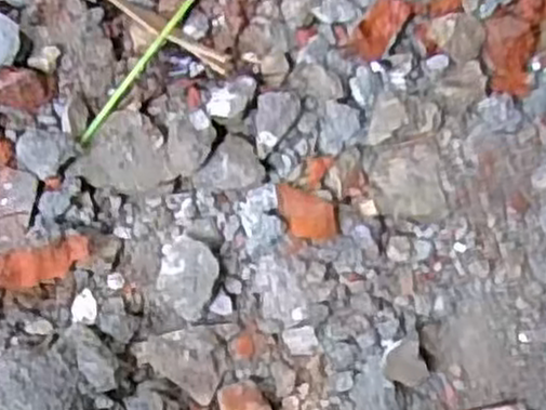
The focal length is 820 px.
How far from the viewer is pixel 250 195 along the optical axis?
87.4 cm

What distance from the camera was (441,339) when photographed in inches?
34.61

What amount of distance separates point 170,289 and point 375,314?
0.712 ft

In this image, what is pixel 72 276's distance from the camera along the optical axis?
82.6cm

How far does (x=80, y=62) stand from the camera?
859 mm

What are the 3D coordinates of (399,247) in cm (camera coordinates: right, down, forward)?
(13.3, 4.6, 88.0)

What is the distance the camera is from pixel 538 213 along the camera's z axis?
902 mm

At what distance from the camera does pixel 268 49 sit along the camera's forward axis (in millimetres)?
911

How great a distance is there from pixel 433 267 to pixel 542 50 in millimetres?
267

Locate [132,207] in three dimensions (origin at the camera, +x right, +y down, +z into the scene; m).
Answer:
(-0.151, 0.003, 0.868)

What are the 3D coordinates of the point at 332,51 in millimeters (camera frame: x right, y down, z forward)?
(62, -164, 917)

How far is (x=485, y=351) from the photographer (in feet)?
2.847

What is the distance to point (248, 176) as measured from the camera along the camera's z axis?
865 mm

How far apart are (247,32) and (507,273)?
37.9cm

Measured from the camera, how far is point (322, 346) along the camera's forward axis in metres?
0.852

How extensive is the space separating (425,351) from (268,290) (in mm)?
181

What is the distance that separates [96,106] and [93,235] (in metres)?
0.139

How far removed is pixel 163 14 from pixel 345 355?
410 mm
